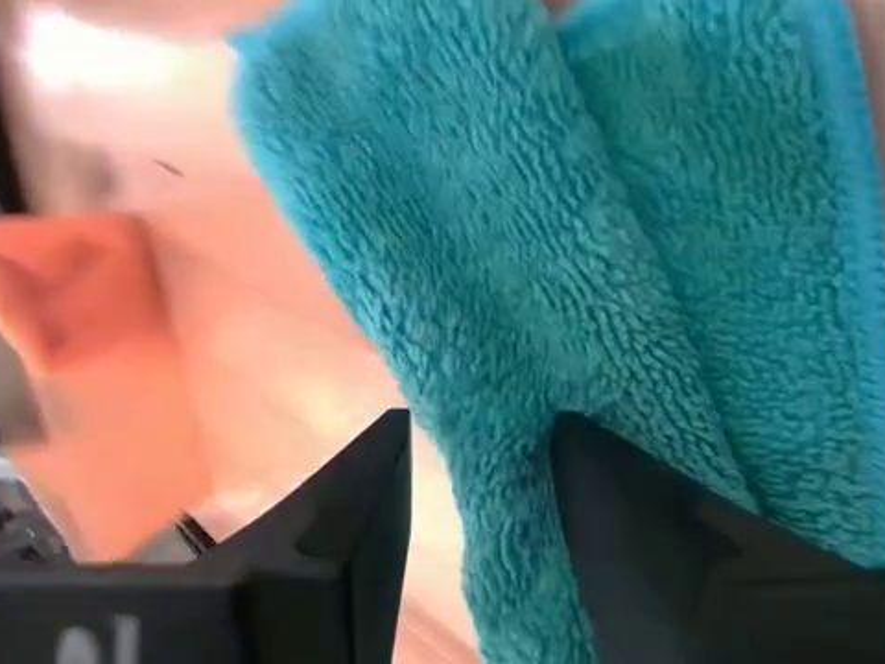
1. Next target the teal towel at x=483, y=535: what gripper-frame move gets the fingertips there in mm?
2 left, then 19 down, then 4 back
